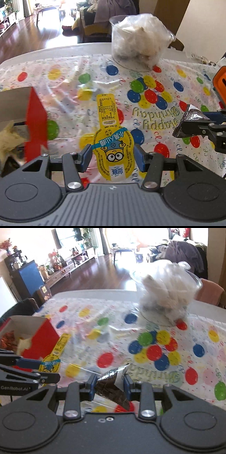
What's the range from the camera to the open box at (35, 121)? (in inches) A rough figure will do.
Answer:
8in
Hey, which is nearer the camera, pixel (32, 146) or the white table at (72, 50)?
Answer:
pixel (32, 146)
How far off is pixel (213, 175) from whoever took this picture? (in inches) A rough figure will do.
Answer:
2in
